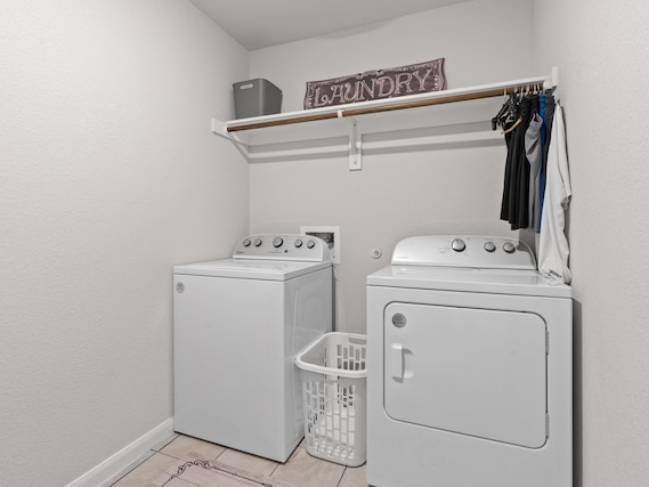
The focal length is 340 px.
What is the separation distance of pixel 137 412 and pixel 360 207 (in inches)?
65.5

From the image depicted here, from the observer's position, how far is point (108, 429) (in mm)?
1530

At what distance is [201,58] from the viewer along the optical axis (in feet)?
6.84

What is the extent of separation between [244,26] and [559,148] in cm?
202

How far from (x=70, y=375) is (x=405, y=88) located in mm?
2218

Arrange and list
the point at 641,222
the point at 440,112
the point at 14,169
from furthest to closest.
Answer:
the point at 440,112
the point at 14,169
the point at 641,222

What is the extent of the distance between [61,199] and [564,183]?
6.31 feet

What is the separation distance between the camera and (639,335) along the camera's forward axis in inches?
30.3

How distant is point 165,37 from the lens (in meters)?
1.83

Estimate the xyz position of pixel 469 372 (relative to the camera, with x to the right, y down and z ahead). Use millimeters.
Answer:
(542, 482, 1279)

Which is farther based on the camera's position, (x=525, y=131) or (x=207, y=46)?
(x=207, y=46)

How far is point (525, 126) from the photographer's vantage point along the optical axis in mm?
1503

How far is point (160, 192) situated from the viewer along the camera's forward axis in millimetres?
1788

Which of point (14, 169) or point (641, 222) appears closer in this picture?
point (641, 222)

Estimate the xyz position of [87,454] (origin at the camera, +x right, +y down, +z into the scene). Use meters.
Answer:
(-0.99, 0.89, 1.44)

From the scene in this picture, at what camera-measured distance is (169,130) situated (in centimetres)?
184

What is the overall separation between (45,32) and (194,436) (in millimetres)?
1923

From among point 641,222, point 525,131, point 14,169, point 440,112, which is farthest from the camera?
point 440,112

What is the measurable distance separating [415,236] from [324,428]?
1.15 meters

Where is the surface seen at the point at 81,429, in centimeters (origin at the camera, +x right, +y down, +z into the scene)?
(-100, 77, 142)

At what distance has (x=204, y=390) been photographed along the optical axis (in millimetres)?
1769

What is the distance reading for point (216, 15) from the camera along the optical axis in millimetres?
2130

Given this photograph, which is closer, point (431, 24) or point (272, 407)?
point (272, 407)
